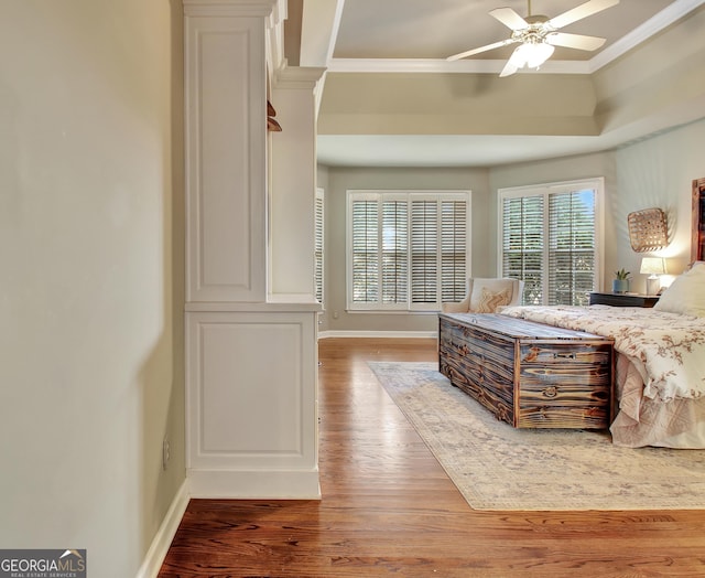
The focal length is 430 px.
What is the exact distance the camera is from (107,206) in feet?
4.00

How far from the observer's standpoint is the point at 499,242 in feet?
23.6

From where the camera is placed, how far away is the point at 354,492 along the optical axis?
2.14m

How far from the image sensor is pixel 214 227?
6.84ft

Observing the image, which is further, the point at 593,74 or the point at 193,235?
the point at 593,74

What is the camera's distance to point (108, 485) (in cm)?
123

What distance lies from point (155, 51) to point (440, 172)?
20.0ft

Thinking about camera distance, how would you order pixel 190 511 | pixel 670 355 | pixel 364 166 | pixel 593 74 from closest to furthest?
1. pixel 190 511
2. pixel 670 355
3. pixel 593 74
4. pixel 364 166

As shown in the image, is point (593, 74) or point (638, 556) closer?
point (638, 556)

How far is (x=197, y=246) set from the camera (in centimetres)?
208

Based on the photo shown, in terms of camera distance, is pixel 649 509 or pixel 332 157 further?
pixel 332 157

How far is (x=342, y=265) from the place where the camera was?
7258mm

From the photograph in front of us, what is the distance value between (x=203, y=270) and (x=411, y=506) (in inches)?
58.1

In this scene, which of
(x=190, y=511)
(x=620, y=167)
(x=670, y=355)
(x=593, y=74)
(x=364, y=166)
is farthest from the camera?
(x=364, y=166)

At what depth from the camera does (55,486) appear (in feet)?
3.17

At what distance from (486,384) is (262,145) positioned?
92.8 inches

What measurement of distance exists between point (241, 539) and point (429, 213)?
618 cm

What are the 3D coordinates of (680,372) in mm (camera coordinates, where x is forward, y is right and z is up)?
(2518, 1899, -482)

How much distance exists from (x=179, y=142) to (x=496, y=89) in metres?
4.30

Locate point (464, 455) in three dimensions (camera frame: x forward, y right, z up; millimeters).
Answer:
(2564, 660, -979)

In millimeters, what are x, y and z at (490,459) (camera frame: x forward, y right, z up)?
(2506, 797, -982)

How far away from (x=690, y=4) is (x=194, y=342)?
15.6ft

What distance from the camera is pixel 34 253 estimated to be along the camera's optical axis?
2.91 ft
